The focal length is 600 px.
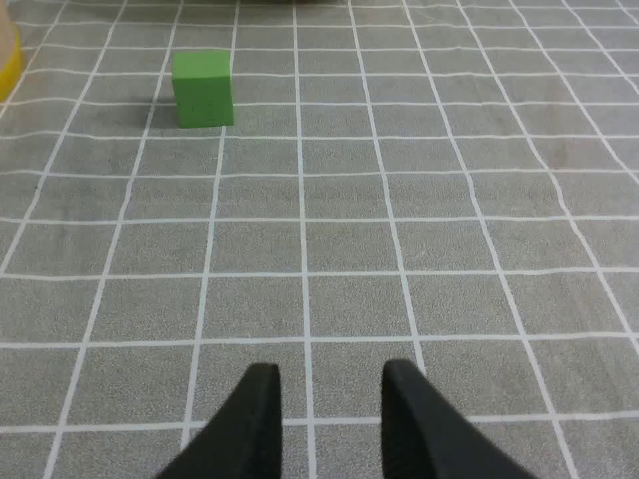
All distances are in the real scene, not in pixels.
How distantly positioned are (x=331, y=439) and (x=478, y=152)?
0.728 feet

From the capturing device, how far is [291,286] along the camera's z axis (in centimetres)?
29.6

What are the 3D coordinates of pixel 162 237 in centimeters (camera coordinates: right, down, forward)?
(-8.4, -0.1, 31.9)

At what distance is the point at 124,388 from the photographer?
250 mm

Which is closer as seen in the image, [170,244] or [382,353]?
[382,353]

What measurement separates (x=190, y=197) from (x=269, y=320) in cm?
10.1

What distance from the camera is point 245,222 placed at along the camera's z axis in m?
0.330

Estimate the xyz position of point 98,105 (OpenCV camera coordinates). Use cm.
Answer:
(-15.0, -9.2, 41.2)

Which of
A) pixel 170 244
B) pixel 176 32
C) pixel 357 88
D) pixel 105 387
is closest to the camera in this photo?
pixel 105 387

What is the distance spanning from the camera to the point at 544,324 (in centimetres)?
28.3

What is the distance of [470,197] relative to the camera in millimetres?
352

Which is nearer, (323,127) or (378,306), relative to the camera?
(378,306)

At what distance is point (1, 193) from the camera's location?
34.0 cm

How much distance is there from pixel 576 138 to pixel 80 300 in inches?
12.47

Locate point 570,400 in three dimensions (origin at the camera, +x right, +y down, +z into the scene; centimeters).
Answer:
(10.4, 6.7, 25.4)

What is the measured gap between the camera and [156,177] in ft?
1.167

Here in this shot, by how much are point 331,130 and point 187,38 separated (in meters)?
0.172

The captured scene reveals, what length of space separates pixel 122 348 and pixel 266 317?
0.065 metres

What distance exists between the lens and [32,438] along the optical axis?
0.763 feet

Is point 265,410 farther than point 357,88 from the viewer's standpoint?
No

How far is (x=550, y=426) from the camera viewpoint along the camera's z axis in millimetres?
245

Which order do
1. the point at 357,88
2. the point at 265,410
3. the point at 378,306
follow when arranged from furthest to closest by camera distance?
the point at 357,88 → the point at 378,306 → the point at 265,410

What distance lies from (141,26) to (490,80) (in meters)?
0.285
